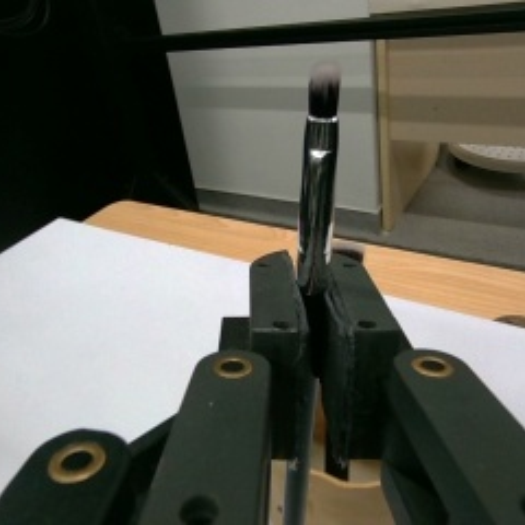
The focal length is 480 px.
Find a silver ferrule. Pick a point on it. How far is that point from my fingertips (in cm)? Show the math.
Where the fingertips would meet: pixel (298, 290), depth: about 11.2 cm
Silver ferrule: pixel (322, 130), depth: about 8.3 cm
Ahead = object depth - fingertip depth = 8.3 - 11.2 = -2.9 cm
Right of the fingertips: about 0.2 cm
Down from the fingertips: about -3.0 cm
Straight-line distance = sqrt(ahead^2 + right^2 + down^2) = sqrt((-2.9)^2 + 0.2^2 + (-3.0)^2) = 4.2 cm
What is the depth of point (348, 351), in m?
0.08
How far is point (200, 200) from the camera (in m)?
1.87
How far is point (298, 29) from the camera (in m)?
1.07
